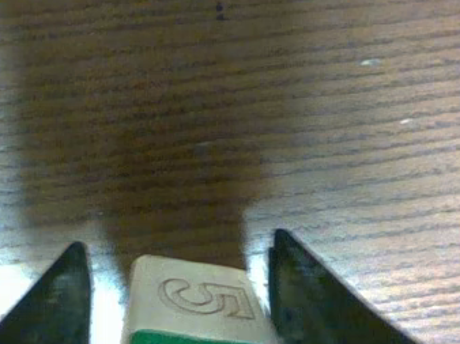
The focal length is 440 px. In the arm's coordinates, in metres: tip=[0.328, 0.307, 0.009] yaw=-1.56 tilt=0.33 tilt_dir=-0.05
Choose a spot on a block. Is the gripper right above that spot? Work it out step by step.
Block: pixel (198, 321)
Spot straight below the gripper: (167, 277)
Gap right in the picture ~ 0.005 m
Gap up in the picture ~ -0.001 m
Picture right, in the arm's axes = (cos(yaw), sin(yaw)) = (cos(-1.56), sin(-1.56)) = (0.011, -1.000)
Picture up, in the arm's axes = (-sin(yaw), cos(yaw)) = (1.000, 0.011)
Move = gap right * picture right + gap up * picture up = 0.005 * (0.011, -1.000) + (-0.001) * (1.000, 0.011) = (-0.001, -0.005) m
Goal = tip + move = (0.328, 0.307) + (-0.001, -0.005) = (0.327, 0.302) m
Distance to move = sqrt((-0.001)**2 + (-0.005)**2) = 0.005 m
Lined up (within 0.02 m)? 0.005 < 0.02, so yes
